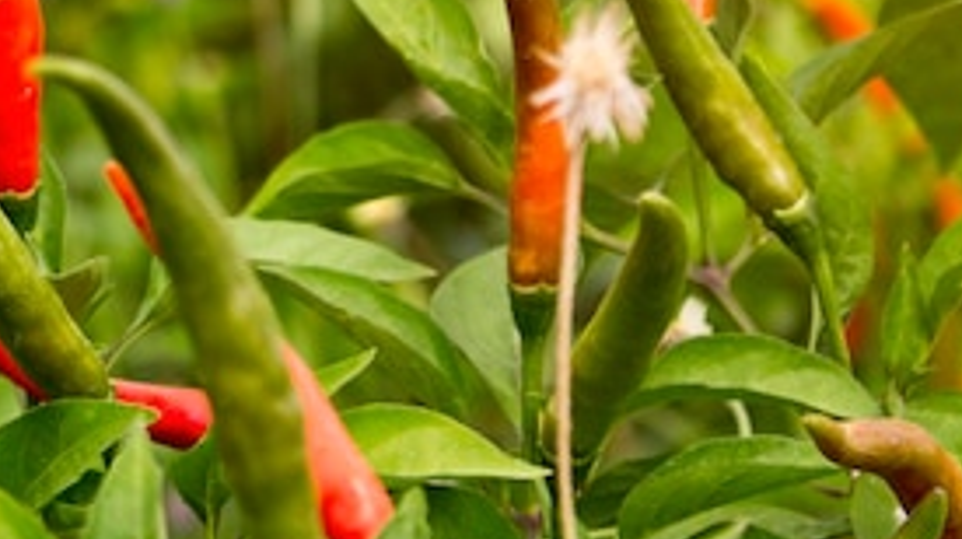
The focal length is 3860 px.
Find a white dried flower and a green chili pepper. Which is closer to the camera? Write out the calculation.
White dried flower: pixel (596, 82), depth ≈ 53.8 cm
Green chili pepper: pixel (218, 330), depth ≈ 48.9 cm
Compare the depths: 48.9 < 53.8
Closer: green chili pepper
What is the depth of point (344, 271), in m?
0.580
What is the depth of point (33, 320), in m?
0.547
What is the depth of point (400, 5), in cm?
61.6
